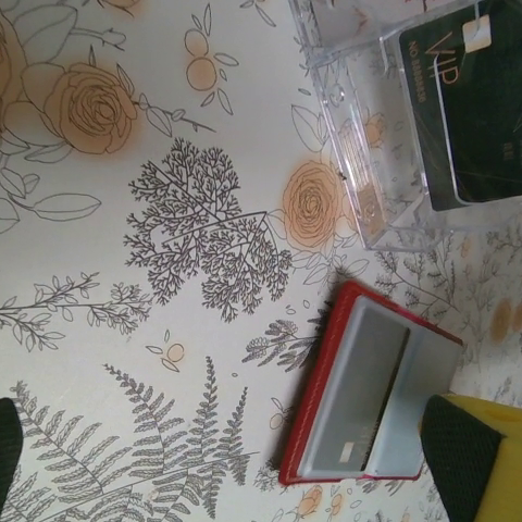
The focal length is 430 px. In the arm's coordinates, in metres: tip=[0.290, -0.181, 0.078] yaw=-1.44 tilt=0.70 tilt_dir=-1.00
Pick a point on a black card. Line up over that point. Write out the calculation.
Black card: pixel (489, 92)
Where the gripper would land: (106, 339)
Gap right in the picture: about 0.146 m
Gap up in the picture: about 0.086 m
Picture right, in the arm's axes = (cos(yaw), sin(yaw)) = (cos(-1.44), sin(-1.44)) = (0.130, -0.991)
Picture up, in the arm's axes = (-sin(yaw), cos(yaw)) = (0.991, 0.130)
Move = gap right * picture right + gap up * picture up = 0.146 * (0.130, -0.991) + 0.086 * (0.991, 0.130) = (0.104, -0.134) m
Goal = tip + move = (0.290, -0.181) + (0.104, -0.134) = (0.394, -0.315) m
Distance to move = sqrt(0.104^2 + (-0.134)^2) = 0.170 m
Lined up before moving (within 0.02 m)? 0.170 >= 0.02, so no
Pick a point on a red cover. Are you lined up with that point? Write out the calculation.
Red cover: pixel (352, 288)
Where the gripper would land: (106, 339)
Gap right in the picture: about 0.124 m
Gap up in the picture: about 0.000 m
Picture right, in the arm's axes = (cos(yaw), sin(yaw)) = (cos(-1.44), sin(-1.44)) = (0.130, -0.991)
Picture up, in the arm's axes = (-sin(yaw), cos(yaw)) = (0.991, 0.130)
Move = gap right * picture right + gap up * picture up = 0.124 * (0.130, -0.991) + 0.000 * (0.991, 0.130) = (0.016, -0.123) m
Goal = tip + move = (0.290, -0.181) + (0.016, -0.123) = (0.306, -0.304) m
Distance to move = sqrt(0.016^2 + (-0.123)^2) = 0.124 m
Lined up (within 0.02 m)? 0.124 >= 0.02, so no
